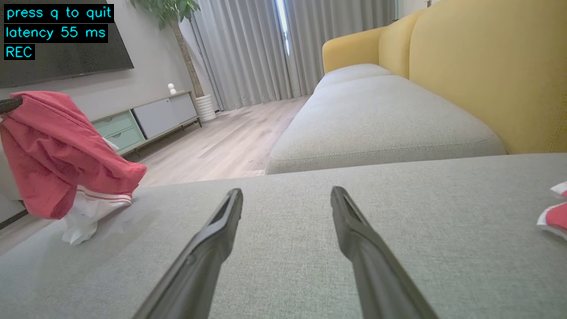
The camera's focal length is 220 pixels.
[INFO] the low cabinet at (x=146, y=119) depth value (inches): 86
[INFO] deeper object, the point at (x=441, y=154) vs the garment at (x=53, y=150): point at (x=441, y=154)
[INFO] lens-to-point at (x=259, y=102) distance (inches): 149
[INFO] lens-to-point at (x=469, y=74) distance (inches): 24
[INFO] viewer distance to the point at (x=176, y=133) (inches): 121
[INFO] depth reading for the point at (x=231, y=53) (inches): 137
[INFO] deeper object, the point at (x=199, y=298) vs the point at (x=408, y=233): point at (x=408, y=233)
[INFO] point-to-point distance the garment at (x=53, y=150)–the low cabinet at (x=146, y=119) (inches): 90
